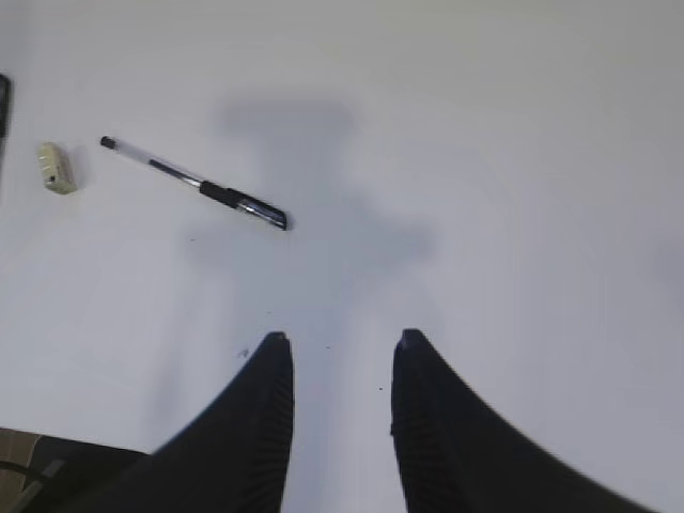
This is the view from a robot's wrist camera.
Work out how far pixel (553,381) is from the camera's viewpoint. 346 millimeters.
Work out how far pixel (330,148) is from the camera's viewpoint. 385 millimeters.
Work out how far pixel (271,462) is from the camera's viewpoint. 92 millimeters.
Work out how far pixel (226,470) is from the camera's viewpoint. 68 millimeters.
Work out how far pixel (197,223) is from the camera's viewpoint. 377 millimeters.
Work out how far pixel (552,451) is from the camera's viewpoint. 338 millimeters.
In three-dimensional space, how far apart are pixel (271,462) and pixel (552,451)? 302 millimeters.
